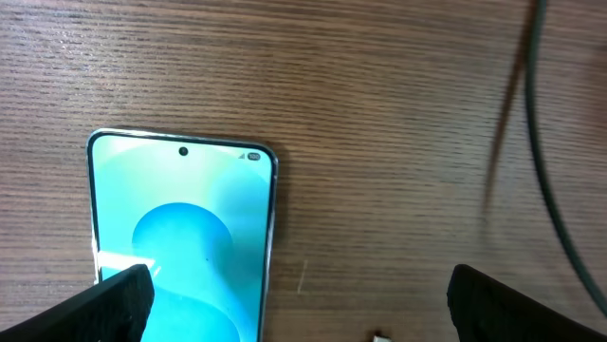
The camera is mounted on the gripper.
fingers to the phone at <184, 188> forward along the gripper's axis - 3.3 cm
wrist-cam end effector alignment to the phone at <184, 188> - Left 4.5 cm; up 1.4 cm
